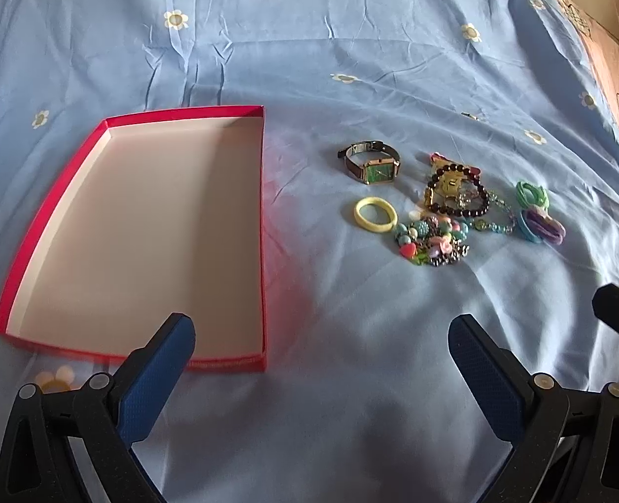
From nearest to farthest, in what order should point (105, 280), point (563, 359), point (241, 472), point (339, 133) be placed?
point (241, 472) < point (563, 359) < point (105, 280) < point (339, 133)

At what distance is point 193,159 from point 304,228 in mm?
150

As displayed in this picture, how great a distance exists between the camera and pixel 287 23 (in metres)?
0.440

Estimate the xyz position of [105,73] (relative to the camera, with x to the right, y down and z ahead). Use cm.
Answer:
(-37.8, -31.3, 38.8)

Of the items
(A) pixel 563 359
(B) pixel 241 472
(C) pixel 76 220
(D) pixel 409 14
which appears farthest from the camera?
(D) pixel 409 14

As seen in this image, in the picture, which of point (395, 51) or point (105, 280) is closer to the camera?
point (105, 280)

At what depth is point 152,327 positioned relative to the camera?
0.588 feet

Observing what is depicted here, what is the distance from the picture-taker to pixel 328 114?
347 millimetres

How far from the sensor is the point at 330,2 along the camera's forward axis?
1.424ft

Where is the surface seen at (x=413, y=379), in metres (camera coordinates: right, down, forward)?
(0.056, 0.071, 0.149)

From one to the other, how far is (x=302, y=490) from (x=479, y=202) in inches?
11.15

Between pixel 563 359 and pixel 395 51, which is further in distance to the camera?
pixel 395 51

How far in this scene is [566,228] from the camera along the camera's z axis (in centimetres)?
23.1

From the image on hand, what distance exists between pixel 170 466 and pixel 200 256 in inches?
5.85

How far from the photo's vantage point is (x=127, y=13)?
0.346 m

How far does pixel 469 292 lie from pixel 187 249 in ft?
0.685

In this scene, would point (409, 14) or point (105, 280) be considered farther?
point (409, 14)

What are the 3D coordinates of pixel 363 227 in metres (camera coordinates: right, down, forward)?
(0.043, -0.019, 0.239)

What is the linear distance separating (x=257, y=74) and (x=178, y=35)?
0.173 metres

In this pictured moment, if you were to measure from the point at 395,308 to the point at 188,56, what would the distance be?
51.7 centimetres

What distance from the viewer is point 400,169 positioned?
11.65 inches

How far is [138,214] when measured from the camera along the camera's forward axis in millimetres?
239

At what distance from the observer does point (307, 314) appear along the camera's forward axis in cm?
18.8
